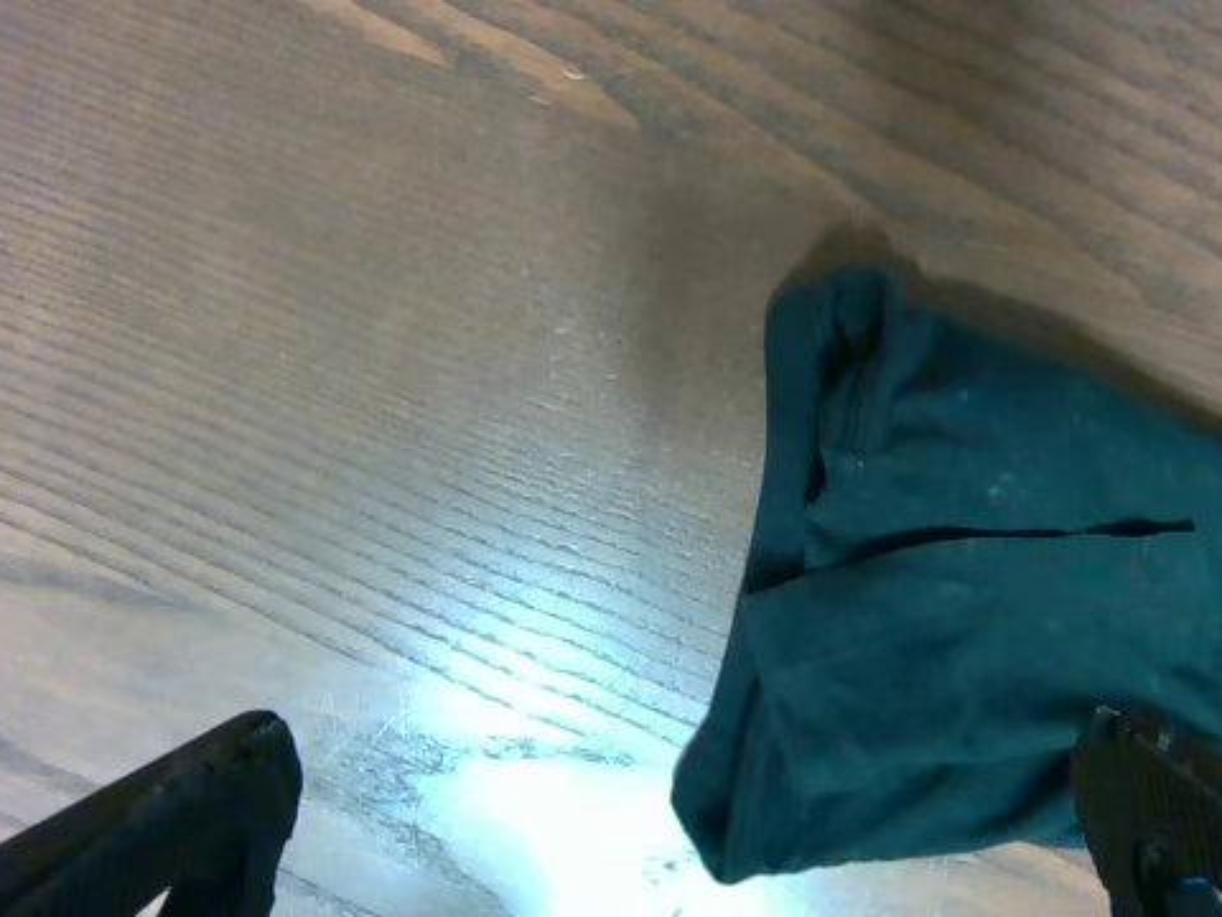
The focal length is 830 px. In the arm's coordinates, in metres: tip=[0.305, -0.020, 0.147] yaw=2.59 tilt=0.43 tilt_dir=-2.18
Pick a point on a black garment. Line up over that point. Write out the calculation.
Black garment: pixel (1034, 559)
Where the gripper would land: (674, 558)
Offset right in the image ≈ 0.109 m
Offset up in the image ≈ 0.001 m
Image right, in the arm's axes = (cos(yaw), sin(yaw)) = (cos(2.59), sin(2.59)) = (-0.852, 0.524)
Image up, in the arm's axes = (-sin(yaw), cos(yaw)) = (-0.524, -0.852)
Move = offset right * image right + offset up * image up = 0.109 * (-0.852, 0.524) + 0.001 * (-0.524, -0.852) = (-0.093, 0.056) m
Goal = tip + move = (0.305, -0.020) + (-0.093, 0.056) = (0.212, 0.036) m
Distance to move = sqrt((-0.093)^2 + 0.056^2) = 0.109 m
Lined up before the move (within 0.02 m)? 0.109 >= 0.02, so no
